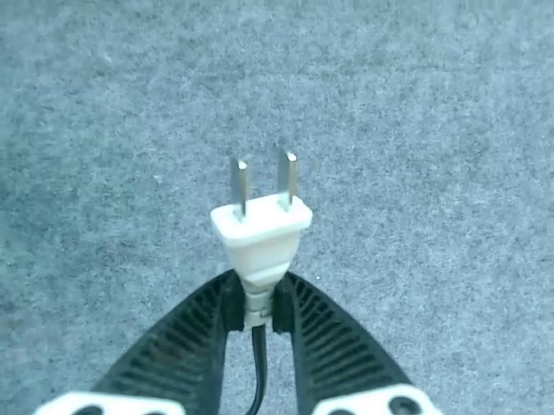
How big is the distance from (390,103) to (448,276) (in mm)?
111

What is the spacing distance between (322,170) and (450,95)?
0.095 meters

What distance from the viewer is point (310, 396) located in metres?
0.079

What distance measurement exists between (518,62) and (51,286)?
303 millimetres

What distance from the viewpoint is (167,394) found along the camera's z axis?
0.077 metres

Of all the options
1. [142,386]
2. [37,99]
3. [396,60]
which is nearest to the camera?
[142,386]

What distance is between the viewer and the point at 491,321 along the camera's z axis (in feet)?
0.794

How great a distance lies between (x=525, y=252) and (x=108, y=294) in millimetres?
248

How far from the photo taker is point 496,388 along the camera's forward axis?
241 millimetres

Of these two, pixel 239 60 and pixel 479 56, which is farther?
pixel 479 56

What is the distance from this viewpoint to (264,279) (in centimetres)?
11.6

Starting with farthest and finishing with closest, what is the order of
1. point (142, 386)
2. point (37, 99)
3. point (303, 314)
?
1. point (37, 99)
2. point (303, 314)
3. point (142, 386)

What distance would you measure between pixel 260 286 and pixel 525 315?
20.8 cm

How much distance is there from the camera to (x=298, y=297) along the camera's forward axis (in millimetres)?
111

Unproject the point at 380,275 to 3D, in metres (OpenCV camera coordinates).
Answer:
(0.055, 0.040, 0.230)

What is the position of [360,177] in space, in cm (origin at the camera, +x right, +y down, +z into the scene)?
(4.4, -1.8, 22.9)

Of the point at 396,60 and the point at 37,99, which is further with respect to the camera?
the point at 396,60

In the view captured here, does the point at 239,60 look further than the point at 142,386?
Yes

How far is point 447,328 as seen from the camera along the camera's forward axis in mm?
237

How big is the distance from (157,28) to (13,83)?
7.7 centimetres

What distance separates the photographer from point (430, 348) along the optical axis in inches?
9.25

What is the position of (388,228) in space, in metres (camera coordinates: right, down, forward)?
(0.060, 0.012, 0.232)

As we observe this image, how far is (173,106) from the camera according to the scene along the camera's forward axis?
0.210 m
